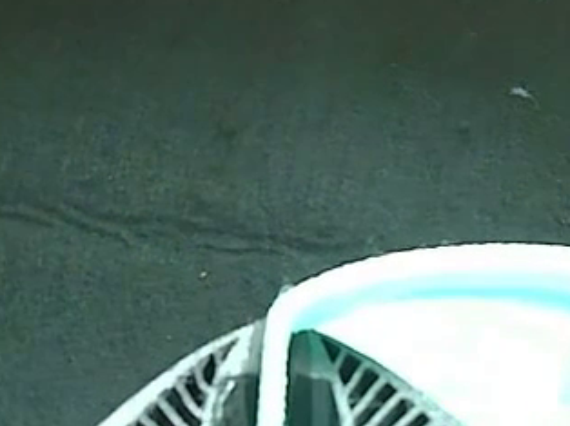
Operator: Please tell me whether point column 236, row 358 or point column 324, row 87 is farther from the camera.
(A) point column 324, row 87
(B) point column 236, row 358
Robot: (A)
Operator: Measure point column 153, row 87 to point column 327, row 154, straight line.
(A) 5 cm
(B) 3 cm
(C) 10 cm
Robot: (C)
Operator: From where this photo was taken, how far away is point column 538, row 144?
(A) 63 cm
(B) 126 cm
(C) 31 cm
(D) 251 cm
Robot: (C)
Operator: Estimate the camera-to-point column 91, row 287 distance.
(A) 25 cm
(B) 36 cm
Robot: (B)
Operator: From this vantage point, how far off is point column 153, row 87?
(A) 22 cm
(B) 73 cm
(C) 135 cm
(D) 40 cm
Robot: (D)
